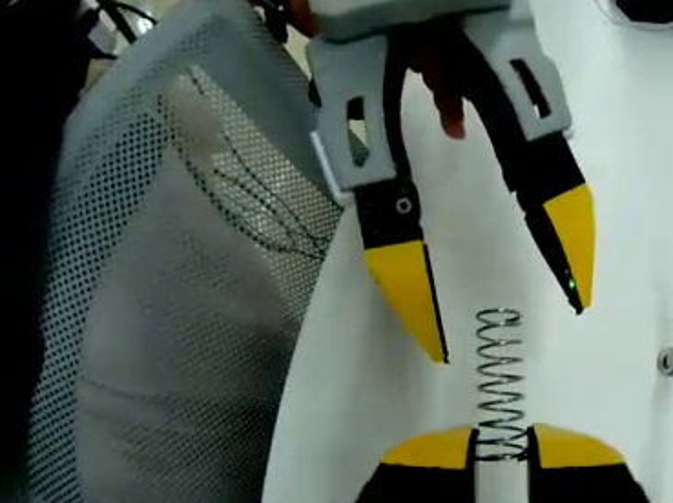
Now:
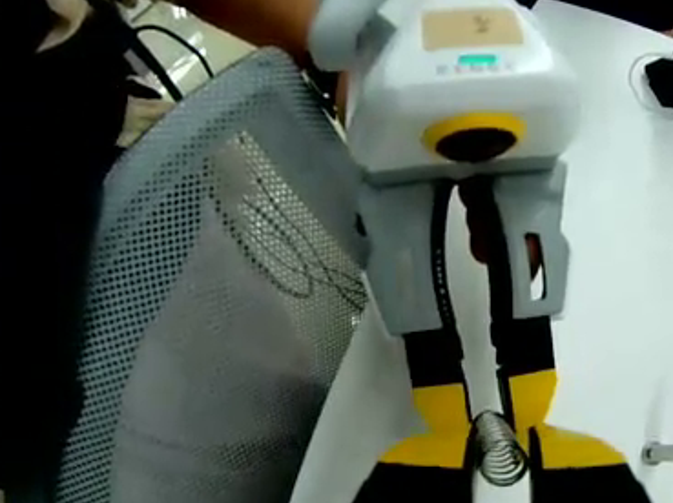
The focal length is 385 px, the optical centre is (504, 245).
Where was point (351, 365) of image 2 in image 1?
[321, 295]
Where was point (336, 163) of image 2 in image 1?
[295, 95]
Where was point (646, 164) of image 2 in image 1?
[621, 72]
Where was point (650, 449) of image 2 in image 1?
[666, 356]
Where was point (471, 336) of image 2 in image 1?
[450, 250]
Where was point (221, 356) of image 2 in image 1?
[189, 305]
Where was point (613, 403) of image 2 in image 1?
[617, 309]
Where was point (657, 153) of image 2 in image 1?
[632, 63]
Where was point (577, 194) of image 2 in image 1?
hidden
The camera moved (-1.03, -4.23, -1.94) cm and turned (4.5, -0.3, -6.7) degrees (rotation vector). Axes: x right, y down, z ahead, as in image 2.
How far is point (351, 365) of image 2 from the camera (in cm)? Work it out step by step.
Same point in image 1: (321, 295)
Lens distortion: too large to triangulate
Estimated depth ~ 22.4 cm
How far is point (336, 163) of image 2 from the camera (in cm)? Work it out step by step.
Same point in image 1: (295, 95)
Lens distortion: too large to triangulate
Estimated depth ~ 21.7 cm
